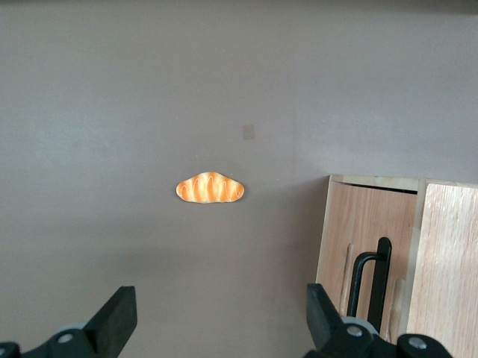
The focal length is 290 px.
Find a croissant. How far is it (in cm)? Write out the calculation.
Location: (209, 189)
Edges: (176, 187), (243, 187)
Size in the image = 243 − 176 = 67 px
True size ≈ 13.5 cm
Distance = focal length × true size ÷ size in the image = 290 × 13.5 ÷ 67 = 58.4 cm
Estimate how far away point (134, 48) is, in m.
0.599
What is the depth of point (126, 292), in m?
0.137
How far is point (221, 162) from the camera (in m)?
0.607
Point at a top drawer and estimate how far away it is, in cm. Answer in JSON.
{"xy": [358, 223], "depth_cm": 44.0}
